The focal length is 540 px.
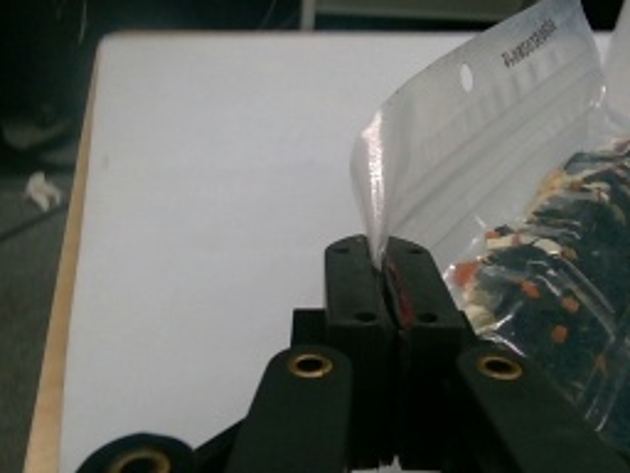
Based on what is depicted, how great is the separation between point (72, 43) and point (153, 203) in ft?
5.181

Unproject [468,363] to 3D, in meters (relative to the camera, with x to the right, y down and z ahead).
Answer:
(0.021, 0.017, 0.072)

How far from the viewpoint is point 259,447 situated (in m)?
0.057

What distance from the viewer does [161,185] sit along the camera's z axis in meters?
0.277

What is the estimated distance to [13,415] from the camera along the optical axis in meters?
0.849

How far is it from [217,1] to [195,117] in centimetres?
133.4

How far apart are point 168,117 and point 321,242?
0.460 feet

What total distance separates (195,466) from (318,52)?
0.393m

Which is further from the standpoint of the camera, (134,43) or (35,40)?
(35,40)

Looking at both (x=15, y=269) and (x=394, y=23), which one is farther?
(x=394, y=23)

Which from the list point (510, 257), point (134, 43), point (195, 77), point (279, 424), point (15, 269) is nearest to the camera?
point (279, 424)

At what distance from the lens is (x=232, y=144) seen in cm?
31.0

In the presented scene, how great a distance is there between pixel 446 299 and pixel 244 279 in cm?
15.5

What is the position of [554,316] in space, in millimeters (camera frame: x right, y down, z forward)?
(71, 24, 157)

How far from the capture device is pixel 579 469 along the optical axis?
53mm

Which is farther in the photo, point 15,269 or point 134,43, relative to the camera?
point 15,269

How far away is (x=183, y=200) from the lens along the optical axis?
269 millimetres

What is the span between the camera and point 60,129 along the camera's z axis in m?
1.347

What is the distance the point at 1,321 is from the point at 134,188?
0.873 meters

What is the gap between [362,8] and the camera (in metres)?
1.668

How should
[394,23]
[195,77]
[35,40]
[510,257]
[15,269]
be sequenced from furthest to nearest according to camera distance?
[394,23]
[35,40]
[15,269]
[195,77]
[510,257]

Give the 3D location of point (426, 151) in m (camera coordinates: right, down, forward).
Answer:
(0.031, -0.024, 0.150)

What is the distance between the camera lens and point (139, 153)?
296mm
